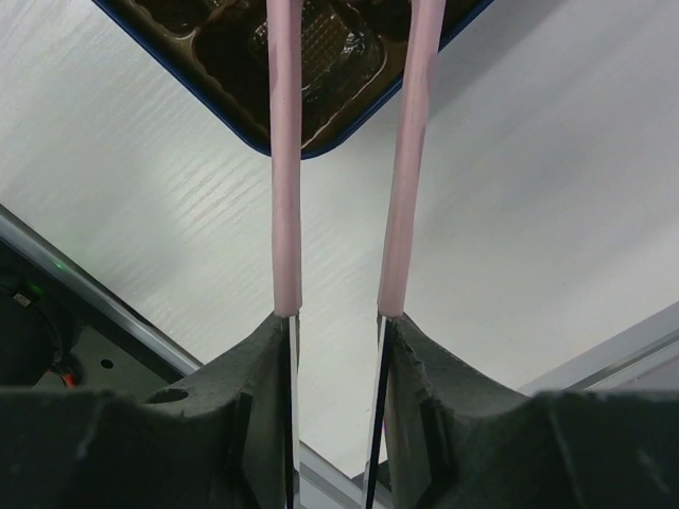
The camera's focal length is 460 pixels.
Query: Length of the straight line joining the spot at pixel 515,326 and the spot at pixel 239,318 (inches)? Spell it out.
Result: six inches
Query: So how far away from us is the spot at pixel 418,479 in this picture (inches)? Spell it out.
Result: three inches
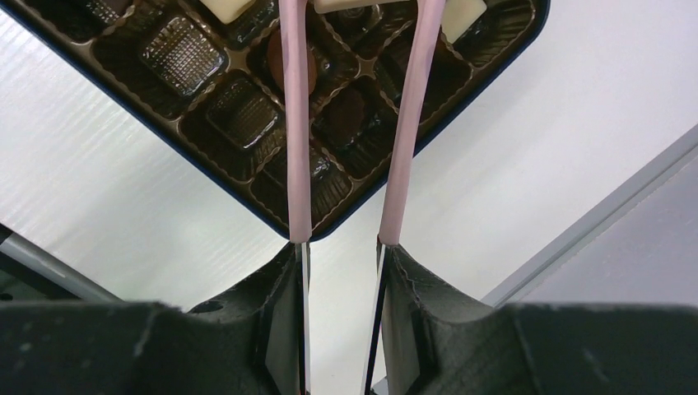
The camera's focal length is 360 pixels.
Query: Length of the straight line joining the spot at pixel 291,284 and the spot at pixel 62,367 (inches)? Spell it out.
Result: three inches
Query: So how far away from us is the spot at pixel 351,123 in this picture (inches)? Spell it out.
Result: eight inches
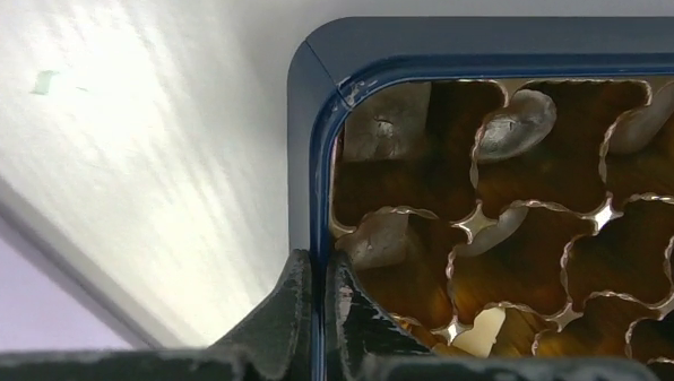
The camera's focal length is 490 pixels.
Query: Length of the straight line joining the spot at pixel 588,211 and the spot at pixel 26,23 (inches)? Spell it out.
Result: seven inches
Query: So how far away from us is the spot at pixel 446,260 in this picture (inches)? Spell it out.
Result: six inches
